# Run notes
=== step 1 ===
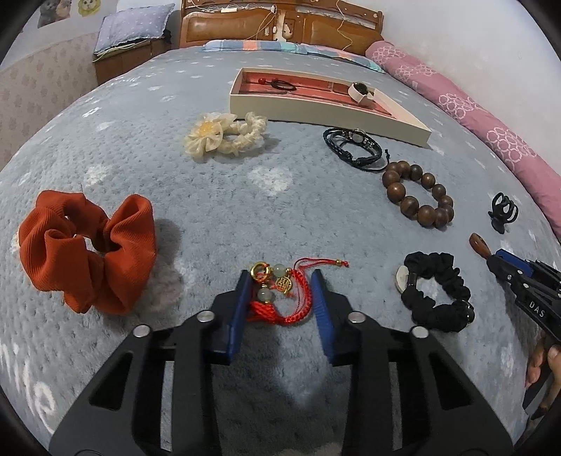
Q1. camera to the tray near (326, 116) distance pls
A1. 266 millimeters

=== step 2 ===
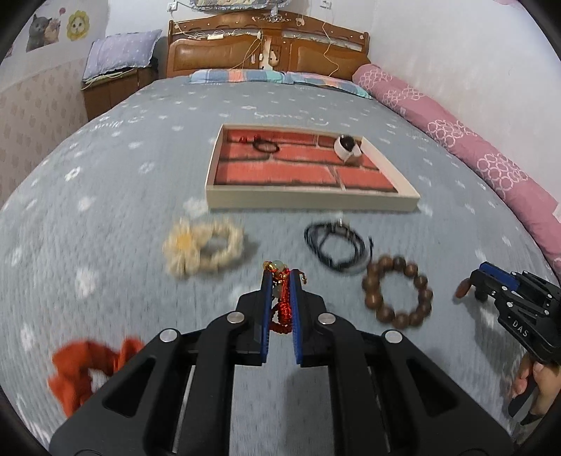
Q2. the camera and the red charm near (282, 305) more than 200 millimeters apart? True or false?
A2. false

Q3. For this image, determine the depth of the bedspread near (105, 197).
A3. 258 millimeters

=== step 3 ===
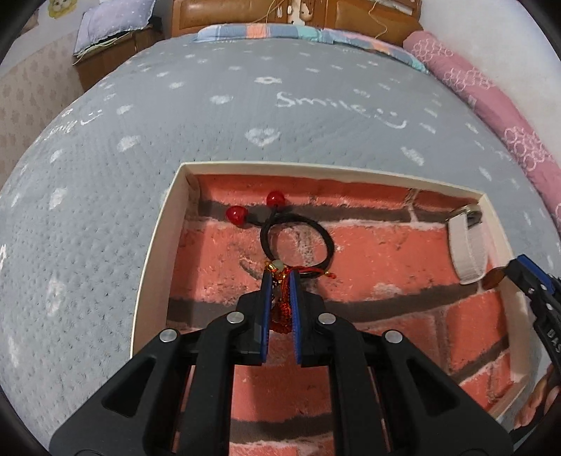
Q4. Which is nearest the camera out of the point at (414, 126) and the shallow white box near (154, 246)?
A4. the shallow white box near (154, 246)

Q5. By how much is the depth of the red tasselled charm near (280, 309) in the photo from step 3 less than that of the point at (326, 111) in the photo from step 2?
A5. 656 millimeters

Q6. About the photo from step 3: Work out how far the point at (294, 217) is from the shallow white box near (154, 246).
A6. 101 millimeters

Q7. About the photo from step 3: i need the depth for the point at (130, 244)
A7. 148 millimeters

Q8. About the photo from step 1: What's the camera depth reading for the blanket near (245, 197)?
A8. 169 millimeters

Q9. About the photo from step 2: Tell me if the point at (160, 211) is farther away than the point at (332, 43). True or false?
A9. false

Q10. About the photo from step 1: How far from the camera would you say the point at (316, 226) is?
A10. 157 millimeters

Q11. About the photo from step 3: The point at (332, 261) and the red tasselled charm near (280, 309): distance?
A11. 63 millimeters

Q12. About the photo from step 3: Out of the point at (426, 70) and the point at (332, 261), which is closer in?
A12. the point at (332, 261)

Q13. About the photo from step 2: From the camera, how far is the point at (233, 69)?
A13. 1271 millimeters

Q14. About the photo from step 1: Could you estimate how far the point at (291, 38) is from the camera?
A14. 1277 millimeters

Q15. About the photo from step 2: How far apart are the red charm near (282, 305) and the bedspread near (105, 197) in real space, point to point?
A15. 328 millimeters

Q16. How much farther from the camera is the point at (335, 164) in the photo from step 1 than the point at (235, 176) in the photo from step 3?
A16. 54 millimeters

